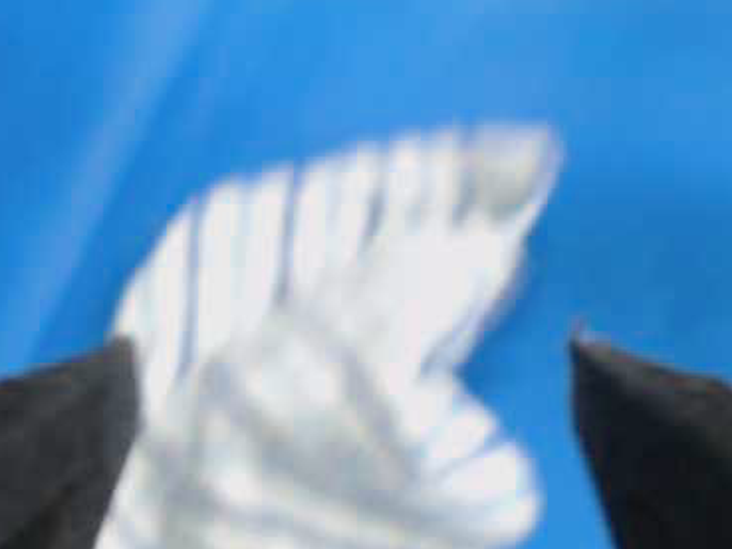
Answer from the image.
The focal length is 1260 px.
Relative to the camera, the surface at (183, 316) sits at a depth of 361mm.
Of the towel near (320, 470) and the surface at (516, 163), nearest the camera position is the towel near (320, 470).
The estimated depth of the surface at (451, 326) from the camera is 352mm.
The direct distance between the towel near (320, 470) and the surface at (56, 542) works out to 186mm.
